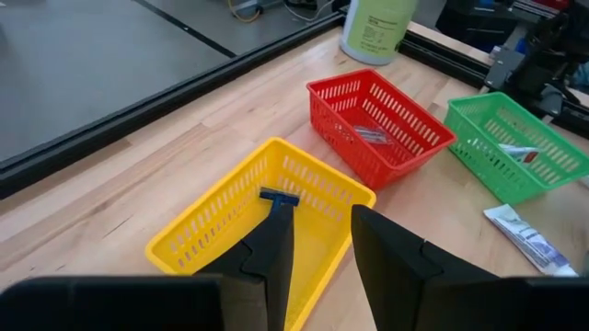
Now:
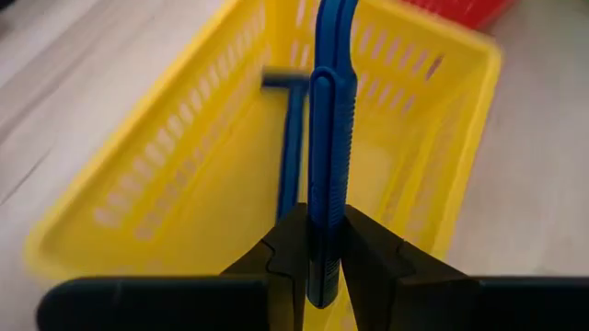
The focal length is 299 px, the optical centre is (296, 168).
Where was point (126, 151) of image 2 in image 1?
[192, 216]
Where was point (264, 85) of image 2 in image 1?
[260, 196]
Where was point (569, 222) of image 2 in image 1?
hidden
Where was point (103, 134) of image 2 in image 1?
[165, 209]
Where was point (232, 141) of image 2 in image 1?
[237, 223]
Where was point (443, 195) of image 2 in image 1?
[335, 257]
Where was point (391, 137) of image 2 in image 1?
[329, 234]
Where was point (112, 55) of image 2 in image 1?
[179, 167]
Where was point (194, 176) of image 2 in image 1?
[213, 239]
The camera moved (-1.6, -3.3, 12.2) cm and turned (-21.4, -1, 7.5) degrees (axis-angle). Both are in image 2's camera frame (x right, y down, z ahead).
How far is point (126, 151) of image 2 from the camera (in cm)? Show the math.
Match in image 1: (192, 216)
Lens distortion: small
Without the rotation = (192, 216) rotated by (21.4, 1, -7.5) degrees = (197, 116)
Disparity in x = 197 - 126 = 71 px
Pixels from centre = 197 - 296 = -99 px
Depth = (focal length * move right - pixels from centre * move ahead) / disparity = (299 * (-1.6) - (-99) * 12.2) / 71 = (-478.4 - (-1207.8)) / 71 = 729.4 / 71 = 10.3 cm
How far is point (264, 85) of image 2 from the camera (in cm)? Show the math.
Match in image 1: (260, 196)
Lens distortion: small
Without the rotation = (260, 196) rotated by (21.4, 1, -7.5) degrees = (261, 87)
Disparity in x = 261 - 264 = -3 px, too small to triangulate
Depth ~ 16.6 cm
